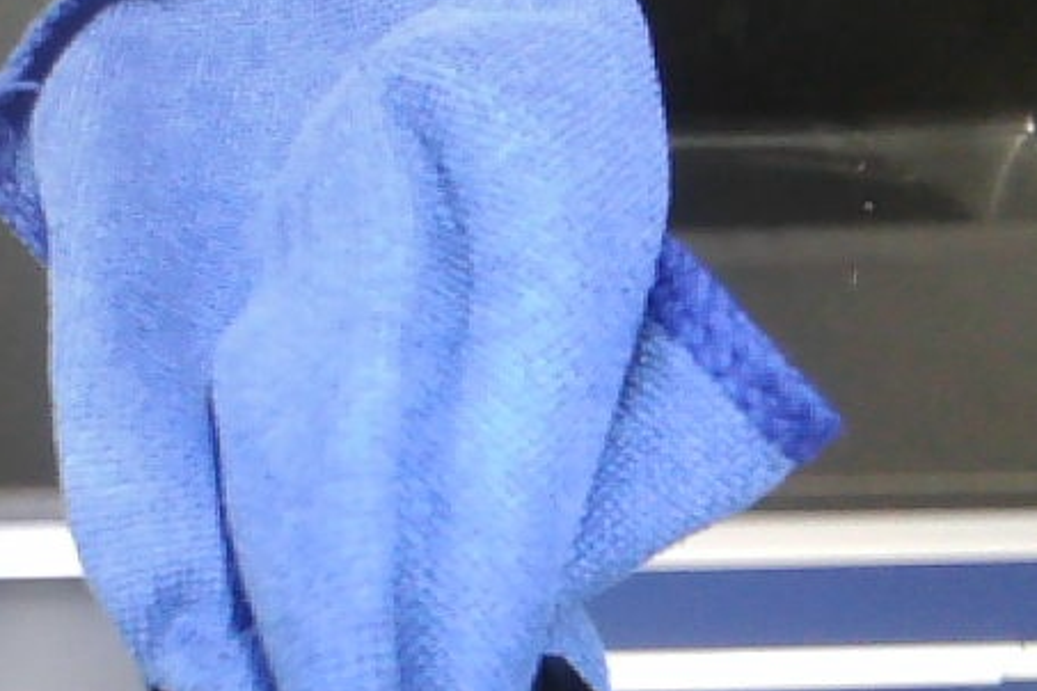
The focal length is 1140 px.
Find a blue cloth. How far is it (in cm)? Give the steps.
Location: (401, 378)
Edges: (93, 581), (712, 284)
Size in pixels = sqrt((712 - 93)^2 + (581 - 284)^2) = 687 px
True size ≈ 6.9 cm
Distance from the camera = focal length * true size / size in pixels = 1140 * 6.9 / 687 = 11.4 cm
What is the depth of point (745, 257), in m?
0.510
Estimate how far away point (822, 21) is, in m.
0.884
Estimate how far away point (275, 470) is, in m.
0.105
